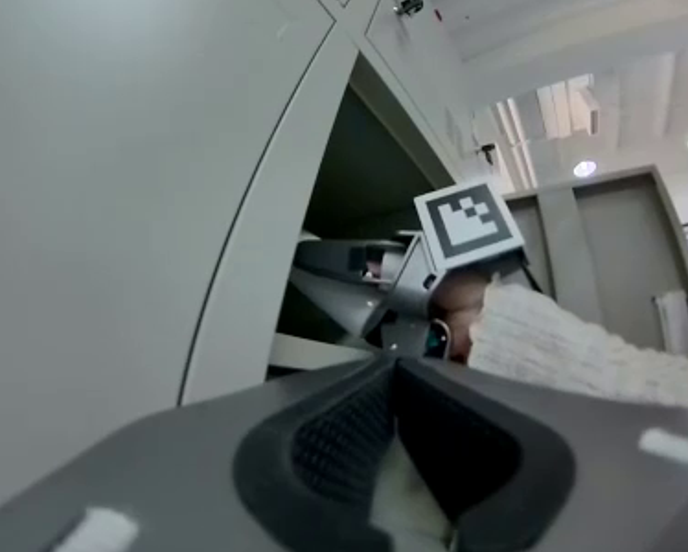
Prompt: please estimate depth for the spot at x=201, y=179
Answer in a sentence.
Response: Along the camera's viewing axis, the spot at x=201, y=179 is 9.2 centimeters out.

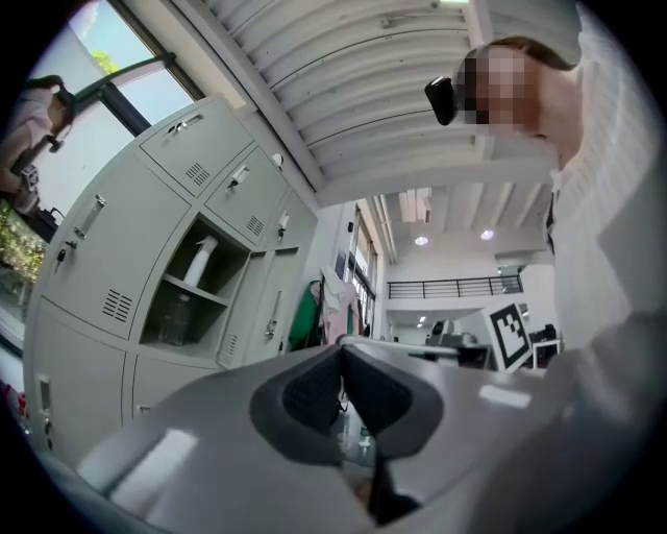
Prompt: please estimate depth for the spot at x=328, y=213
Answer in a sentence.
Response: Along the camera's viewing axis, the spot at x=328, y=213 is 218.2 centimeters out.

